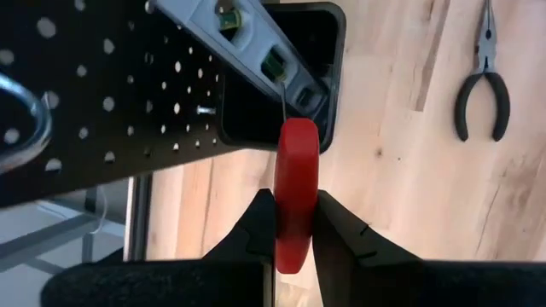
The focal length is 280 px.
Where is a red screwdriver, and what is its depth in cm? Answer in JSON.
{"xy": [297, 192], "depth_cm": 8.6}
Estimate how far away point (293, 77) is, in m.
0.211
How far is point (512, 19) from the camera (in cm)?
30.0
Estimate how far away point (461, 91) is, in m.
0.314
